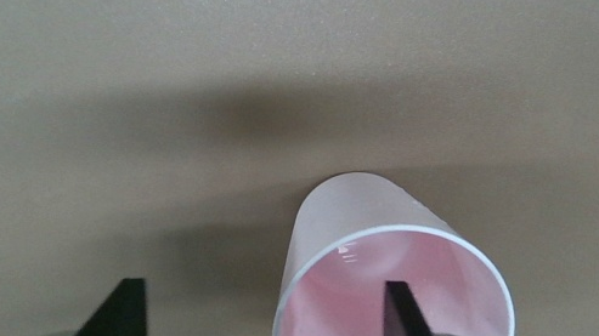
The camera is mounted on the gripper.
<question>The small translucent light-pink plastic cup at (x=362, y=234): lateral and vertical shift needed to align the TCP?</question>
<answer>3.0 cm to the right / 3.0 cm up</answer>
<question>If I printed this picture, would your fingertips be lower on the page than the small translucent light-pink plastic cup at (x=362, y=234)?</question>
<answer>yes</answer>
